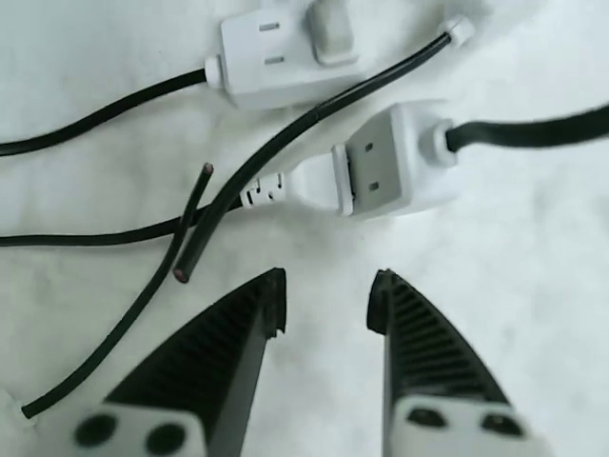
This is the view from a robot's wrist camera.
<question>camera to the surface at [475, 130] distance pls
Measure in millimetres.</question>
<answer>The camera is 99mm from the surface at [475, 130].</answer>
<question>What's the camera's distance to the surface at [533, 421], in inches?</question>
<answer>That's 6.2in.</answer>
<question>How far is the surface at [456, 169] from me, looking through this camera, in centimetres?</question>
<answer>11.6cm or so.</answer>
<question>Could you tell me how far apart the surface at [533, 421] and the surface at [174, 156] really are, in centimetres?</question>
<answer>Roughly 16.9cm in a straight line.</answer>
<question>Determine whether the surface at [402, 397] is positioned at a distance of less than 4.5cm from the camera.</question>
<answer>no</answer>
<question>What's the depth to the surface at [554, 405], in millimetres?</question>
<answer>Approximately 158mm.</answer>
